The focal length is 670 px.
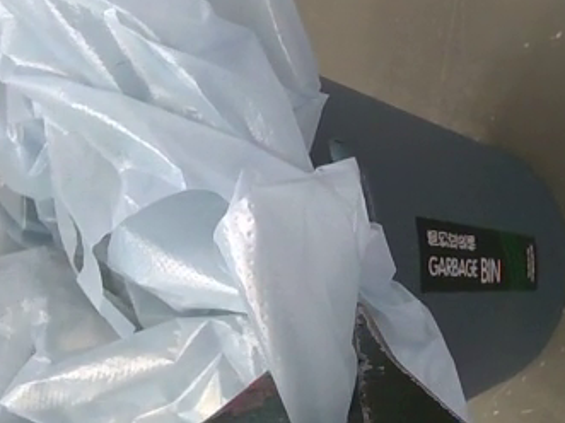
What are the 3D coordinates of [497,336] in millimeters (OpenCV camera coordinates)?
(99, 58, 297)

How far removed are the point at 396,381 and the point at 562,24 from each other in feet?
1.14

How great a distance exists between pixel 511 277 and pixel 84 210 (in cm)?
20.2

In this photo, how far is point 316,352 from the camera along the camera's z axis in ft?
0.34

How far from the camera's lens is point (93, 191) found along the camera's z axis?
0.536ft

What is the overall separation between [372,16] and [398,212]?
0.28 metres

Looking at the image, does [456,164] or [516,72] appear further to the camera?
[516,72]

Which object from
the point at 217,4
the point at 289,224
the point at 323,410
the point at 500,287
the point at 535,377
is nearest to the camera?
the point at 323,410

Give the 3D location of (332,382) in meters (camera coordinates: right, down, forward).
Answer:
(0.007, 0.025, 0.096)

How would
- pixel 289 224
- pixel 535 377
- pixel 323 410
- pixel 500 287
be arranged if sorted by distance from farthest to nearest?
pixel 535 377, pixel 500 287, pixel 289 224, pixel 323 410

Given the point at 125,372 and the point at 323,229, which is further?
the point at 125,372

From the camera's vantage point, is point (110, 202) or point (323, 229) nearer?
point (323, 229)

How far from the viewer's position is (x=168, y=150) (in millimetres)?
153

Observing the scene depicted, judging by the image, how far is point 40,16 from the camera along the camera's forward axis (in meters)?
0.16

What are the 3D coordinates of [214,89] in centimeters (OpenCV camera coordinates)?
(-1.5, -2.8, 15.8)

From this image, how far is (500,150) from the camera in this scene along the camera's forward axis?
15.31 inches

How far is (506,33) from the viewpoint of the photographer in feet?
1.32

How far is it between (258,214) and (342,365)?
28mm

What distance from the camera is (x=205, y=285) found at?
15.0cm

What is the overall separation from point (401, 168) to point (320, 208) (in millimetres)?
144

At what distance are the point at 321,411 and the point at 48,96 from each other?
108mm

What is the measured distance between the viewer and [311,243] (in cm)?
11.1

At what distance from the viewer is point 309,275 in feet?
0.35
